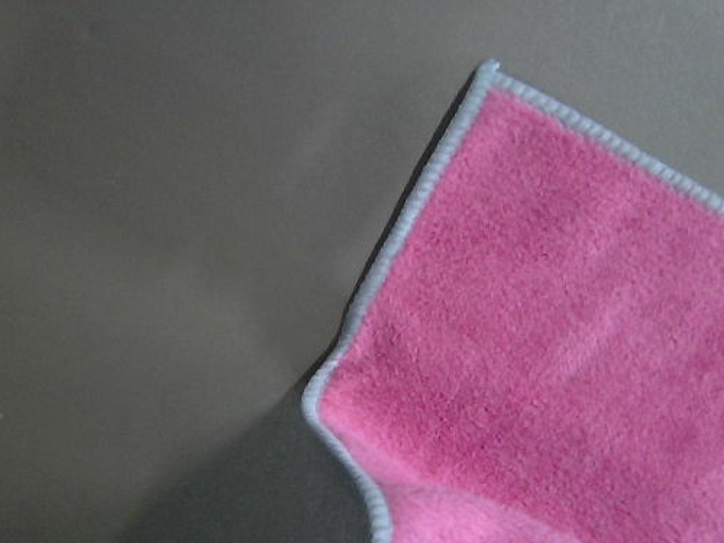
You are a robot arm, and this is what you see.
[request] Along the viewing direction, how far away is the spot at [549, 529]?
[reply] around 24.6 centimetres
[request] How far does the camera sit from the spot at [645, 332]?
[reply] around 24.2 centimetres
[request] What's the spatial distance between the spot at [549, 529] and the spot at [323, 119]?
[reply] around 16.4 centimetres
[request] Let me know whether the spot at [359, 206] is farther from the camera than 36 centimetres.
[reply] no
[request] In this picture, how far from the camera is the spot at [312, 135]?
[reply] around 22.0 centimetres
[request] Where along the depth axis is the spot at [241, 6], counting from the camera?
[reply] around 21.1 centimetres
[request] How much distance separates the camera from the spot at [323, 119]?
[reply] around 22.0 centimetres
